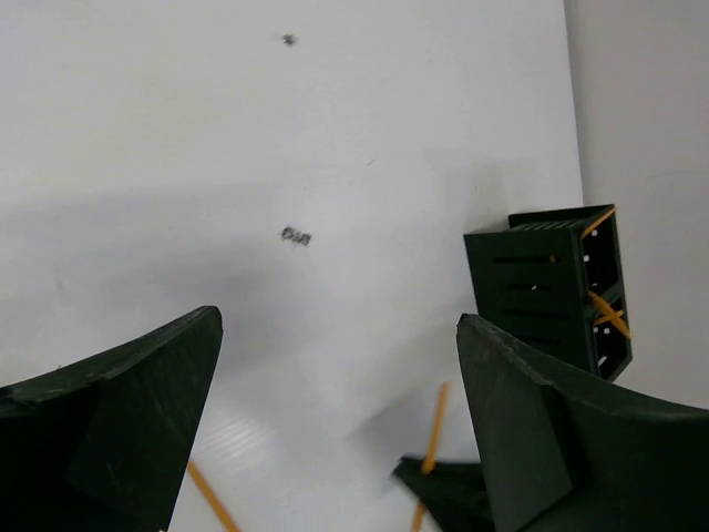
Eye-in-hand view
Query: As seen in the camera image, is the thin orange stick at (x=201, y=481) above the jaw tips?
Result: No.
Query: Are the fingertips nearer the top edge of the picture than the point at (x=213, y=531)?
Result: Yes.
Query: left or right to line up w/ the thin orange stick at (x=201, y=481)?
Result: The lateral correction needed for the thin orange stick at (x=201, y=481) is to the left.
